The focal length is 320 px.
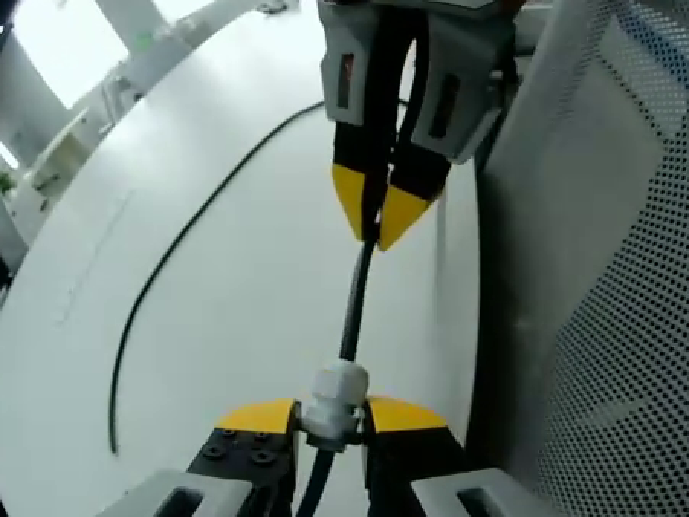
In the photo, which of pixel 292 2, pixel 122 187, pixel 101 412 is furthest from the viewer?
pixel 292 2

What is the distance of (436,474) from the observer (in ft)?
0.196

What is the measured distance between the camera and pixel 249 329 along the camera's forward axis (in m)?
0.264

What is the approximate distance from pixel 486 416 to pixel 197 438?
22.2cm

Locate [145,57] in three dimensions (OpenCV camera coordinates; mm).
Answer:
(-934, -961, 1107)

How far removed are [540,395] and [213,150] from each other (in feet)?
1.719

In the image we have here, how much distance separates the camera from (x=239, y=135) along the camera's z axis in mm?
469

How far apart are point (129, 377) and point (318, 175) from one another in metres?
0.306

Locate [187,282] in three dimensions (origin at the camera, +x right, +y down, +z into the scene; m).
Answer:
(-0.170, 0.026, 0.321)

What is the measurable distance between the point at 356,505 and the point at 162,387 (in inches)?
8.10

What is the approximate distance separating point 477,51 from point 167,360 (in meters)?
0.334

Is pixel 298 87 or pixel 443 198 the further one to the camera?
pixel 298 87

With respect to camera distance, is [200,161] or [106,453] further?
[200,161]

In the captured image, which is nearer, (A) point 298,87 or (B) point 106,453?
(B) point 106,453

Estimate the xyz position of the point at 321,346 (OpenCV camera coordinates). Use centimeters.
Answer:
(-1.7, 6.6, 23.7)

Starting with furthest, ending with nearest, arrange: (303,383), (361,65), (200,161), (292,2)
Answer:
(292,2)
(200,161)
(303,383)
(361,65)

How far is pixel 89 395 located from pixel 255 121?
1.538 feet

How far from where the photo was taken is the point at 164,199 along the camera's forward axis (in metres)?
0.439

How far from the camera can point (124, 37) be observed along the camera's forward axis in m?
1.854

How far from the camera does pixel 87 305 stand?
36.9cm

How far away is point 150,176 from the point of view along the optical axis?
513mm

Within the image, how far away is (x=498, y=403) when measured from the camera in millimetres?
180

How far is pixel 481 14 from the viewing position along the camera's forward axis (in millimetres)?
75
